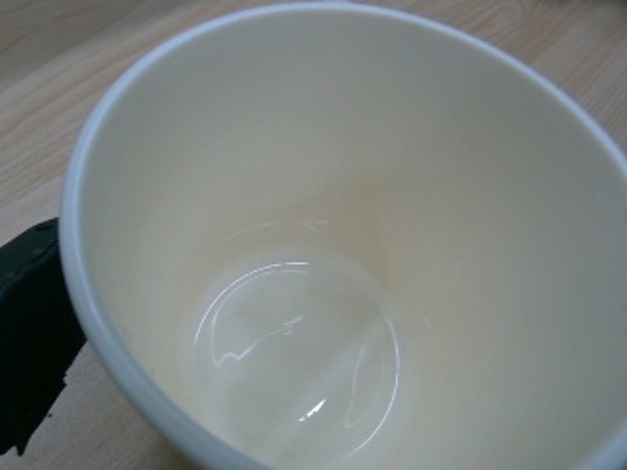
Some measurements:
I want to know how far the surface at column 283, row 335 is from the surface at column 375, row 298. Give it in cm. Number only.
3.0
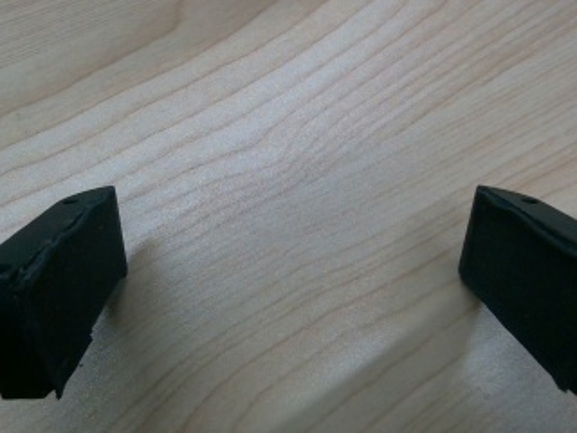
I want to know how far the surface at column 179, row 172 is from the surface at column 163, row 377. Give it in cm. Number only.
5.3
